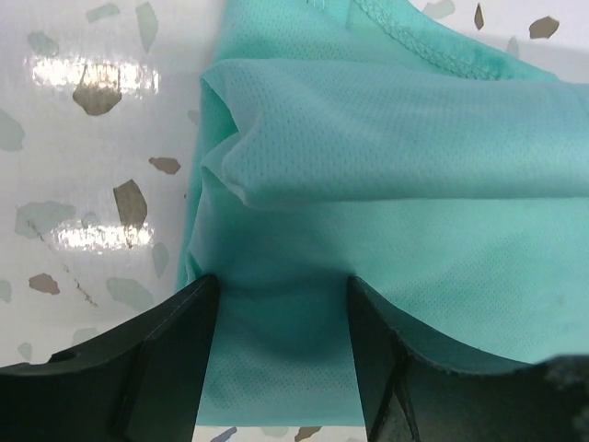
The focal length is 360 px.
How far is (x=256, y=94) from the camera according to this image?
0.110m

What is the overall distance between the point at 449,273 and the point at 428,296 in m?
0.014

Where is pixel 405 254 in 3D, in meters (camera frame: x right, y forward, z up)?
(0.045, 0.153, -0.013)

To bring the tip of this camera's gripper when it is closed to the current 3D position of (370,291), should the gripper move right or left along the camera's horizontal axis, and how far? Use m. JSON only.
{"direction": "right", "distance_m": 0.032}

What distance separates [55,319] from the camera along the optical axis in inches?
5.78

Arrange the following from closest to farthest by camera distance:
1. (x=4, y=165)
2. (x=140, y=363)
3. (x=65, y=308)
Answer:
(x=140, y=363) < (x=4, y=165) < (x=65, y=308)

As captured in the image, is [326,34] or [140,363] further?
[326,34]

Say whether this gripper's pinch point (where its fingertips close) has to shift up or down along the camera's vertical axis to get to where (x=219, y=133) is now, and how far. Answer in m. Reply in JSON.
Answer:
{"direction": "up", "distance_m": 0.057}

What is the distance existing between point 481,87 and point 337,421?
15.9cm

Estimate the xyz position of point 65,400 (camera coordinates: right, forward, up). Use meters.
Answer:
(-0.034, 0.051, -0.025)

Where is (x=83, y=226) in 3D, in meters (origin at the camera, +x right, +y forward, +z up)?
(-0.084, 0.137, -0.001)

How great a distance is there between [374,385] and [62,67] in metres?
0.141

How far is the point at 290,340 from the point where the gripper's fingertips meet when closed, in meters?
0.028

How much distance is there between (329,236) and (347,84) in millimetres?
57

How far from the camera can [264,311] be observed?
15.2 centimetres

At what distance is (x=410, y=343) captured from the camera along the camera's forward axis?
8.0 centimetres

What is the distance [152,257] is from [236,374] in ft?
0.205

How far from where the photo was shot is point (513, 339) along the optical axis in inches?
6.77

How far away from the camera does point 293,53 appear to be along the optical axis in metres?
0.130

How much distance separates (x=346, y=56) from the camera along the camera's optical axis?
13.3 cm

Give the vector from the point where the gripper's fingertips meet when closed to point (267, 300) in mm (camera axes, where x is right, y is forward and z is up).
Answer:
(-6, 2, -8)

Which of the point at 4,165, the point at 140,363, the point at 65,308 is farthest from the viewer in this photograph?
the point at 65,308

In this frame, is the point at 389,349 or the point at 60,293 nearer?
the point at 389,349

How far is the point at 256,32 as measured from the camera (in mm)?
125

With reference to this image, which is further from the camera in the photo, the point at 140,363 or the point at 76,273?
the point at 76,273

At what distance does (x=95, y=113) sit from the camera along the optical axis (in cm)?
12.6

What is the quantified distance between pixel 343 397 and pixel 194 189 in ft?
0.380
